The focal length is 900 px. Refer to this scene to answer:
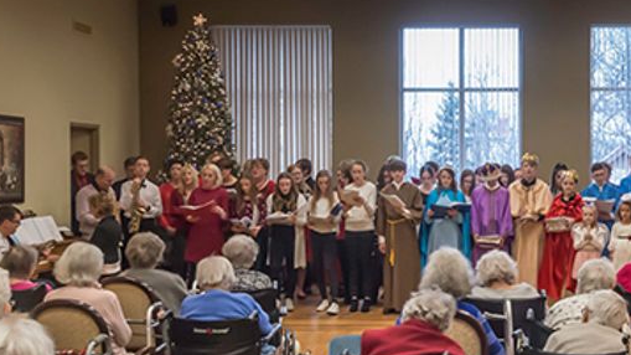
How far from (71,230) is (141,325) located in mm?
6471

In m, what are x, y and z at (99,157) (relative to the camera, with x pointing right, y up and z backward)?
(-2.92, 0.27, -12.74)

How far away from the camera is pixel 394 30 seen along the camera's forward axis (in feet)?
44.6

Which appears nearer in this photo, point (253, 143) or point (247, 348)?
point (247, 348)

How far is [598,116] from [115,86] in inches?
277

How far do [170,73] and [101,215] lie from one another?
4.43 metres

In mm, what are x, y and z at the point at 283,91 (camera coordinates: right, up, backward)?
(-469, 1301, -13876)

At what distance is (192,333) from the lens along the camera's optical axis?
4.65m

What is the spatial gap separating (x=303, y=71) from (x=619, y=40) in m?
4.76

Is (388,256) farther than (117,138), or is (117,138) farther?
(117,138)

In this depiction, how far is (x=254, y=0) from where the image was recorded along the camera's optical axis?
13.8 m

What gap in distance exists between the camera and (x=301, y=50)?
543 inches

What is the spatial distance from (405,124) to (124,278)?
8.57m

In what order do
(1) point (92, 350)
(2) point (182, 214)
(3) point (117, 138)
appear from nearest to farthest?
(1) point (92, 350) → (2) point (182, 214) → (3) point (117, 138)

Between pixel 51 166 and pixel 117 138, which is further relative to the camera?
pixel 117 138

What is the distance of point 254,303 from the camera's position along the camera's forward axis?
16.3 feet

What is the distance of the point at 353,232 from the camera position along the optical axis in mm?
10121

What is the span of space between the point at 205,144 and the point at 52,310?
8.00m

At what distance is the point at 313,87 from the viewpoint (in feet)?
45.3

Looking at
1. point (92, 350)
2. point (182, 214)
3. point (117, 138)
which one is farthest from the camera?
point (117, 138)

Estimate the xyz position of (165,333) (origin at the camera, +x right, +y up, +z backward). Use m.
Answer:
(-0.79, -0.83, -4.91)

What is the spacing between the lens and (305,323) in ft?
31.2

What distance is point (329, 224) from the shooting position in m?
10.3
